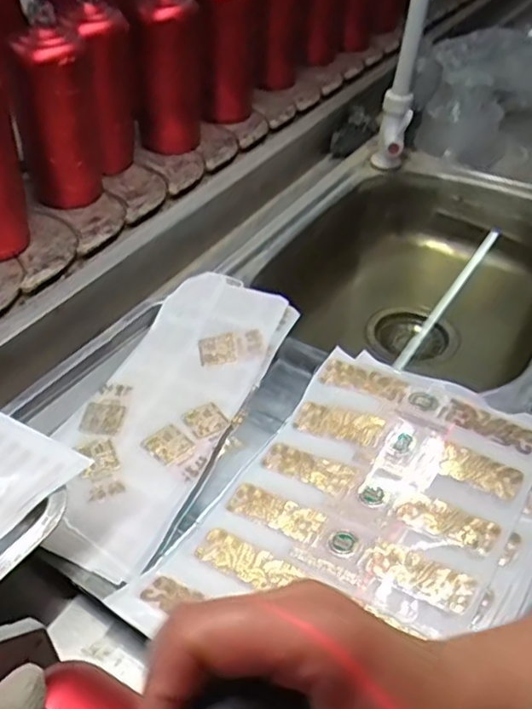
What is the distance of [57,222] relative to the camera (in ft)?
2.376

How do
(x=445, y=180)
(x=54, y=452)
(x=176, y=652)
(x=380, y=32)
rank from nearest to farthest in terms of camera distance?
(x=176, y=652) < (x=54, y=452) < (x=445, y=180) < (x=380, y=32)

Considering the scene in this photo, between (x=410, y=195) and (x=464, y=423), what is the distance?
49.8 cm

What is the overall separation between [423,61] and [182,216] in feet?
1.404

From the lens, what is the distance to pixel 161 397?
1.837ft

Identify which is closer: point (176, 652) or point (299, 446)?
point (176, 652)

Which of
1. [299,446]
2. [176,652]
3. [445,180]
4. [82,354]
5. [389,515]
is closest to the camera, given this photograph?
[176,652]

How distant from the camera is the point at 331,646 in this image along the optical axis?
0.193 meters

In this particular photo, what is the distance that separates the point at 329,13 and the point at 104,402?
79.6 cm

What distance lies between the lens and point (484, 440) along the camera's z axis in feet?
1.664

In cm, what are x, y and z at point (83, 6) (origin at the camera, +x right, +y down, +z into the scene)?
(-19.1, -36.0, 71.7)

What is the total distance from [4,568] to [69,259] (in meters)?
0.376

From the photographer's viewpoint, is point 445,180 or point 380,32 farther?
point 380,32

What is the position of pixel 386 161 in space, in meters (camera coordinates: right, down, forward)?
(0.156, -0.249, 0.903)

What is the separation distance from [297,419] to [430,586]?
0.572 feet

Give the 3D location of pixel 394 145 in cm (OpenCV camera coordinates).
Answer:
(15.4, -25.1, 84.1)

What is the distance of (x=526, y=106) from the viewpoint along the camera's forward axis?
1072mm

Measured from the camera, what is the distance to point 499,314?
869 mm

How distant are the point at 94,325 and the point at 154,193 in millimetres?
208

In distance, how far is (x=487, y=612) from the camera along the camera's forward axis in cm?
39.6

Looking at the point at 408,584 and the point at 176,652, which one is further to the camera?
the point at 408,584

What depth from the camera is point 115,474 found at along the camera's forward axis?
49.3 cm

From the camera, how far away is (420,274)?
88.1 cm
